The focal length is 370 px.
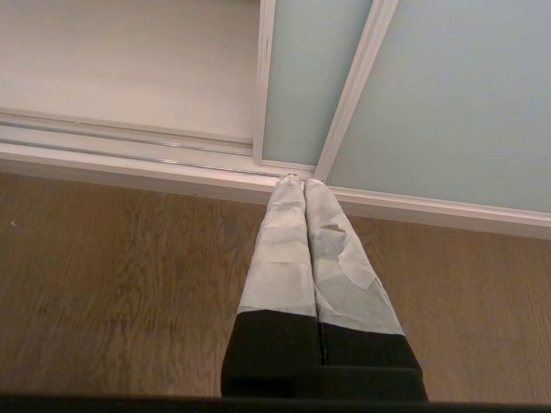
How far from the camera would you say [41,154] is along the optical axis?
68.7cm

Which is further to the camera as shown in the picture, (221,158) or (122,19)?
(122,19)

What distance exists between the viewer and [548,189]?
2.106 ft

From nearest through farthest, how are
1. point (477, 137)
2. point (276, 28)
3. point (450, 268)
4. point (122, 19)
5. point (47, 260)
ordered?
1. point (276, 28)
2. point (477, 137)
3. point (47, 260)
4. point (450, 268)
5. point (122, 19)

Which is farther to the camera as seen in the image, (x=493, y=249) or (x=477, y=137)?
(x=493, y=249)

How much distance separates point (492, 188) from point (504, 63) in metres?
0.28

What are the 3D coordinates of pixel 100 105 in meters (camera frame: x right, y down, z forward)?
(-0.351, -0.203, 0.733)

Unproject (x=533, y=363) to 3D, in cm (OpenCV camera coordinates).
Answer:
(46.9, 28.6, 67.9)

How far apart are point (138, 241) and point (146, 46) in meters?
0.44

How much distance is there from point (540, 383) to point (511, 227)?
287 millimetres

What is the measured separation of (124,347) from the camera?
24.36 inches

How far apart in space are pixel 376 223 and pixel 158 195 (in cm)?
44.9

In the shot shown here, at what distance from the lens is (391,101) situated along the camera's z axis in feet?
1.62

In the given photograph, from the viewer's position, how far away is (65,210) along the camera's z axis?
712 mm

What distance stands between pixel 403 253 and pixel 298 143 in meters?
0.31

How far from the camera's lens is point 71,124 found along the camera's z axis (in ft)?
2.34

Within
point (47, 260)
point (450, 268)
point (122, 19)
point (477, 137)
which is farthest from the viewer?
point (122, 19)

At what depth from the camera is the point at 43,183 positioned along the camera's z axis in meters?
0.73

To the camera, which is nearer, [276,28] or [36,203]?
[276,28]

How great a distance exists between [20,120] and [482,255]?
37.73 inches

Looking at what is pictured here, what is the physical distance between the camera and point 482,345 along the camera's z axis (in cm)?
68.3

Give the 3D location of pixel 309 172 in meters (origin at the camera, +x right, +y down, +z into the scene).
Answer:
(0.063, -0.065, 0.708)

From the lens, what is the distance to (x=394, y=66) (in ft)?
1.45
